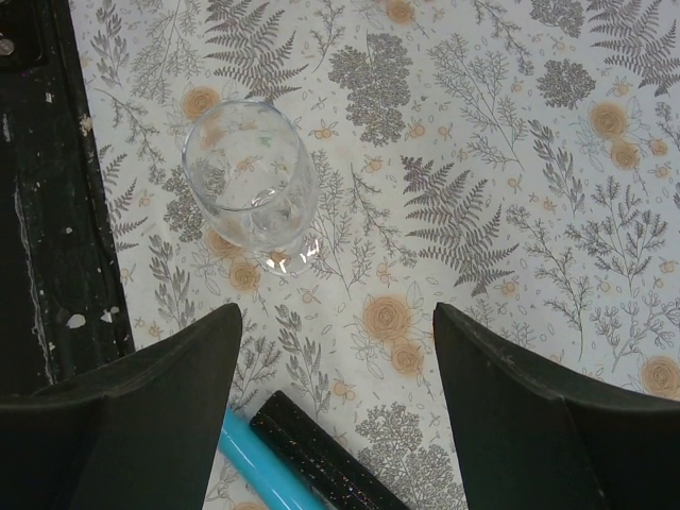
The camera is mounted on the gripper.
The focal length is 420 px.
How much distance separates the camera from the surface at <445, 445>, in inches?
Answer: about 14.8 in
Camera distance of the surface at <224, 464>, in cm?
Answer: about 37.0 cm
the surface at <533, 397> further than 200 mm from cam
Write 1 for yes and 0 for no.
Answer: 0
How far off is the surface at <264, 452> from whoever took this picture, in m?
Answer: about 0.347 m
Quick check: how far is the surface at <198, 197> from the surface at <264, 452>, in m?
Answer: about 0.234 m
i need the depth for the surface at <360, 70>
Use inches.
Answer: about 17.4 in
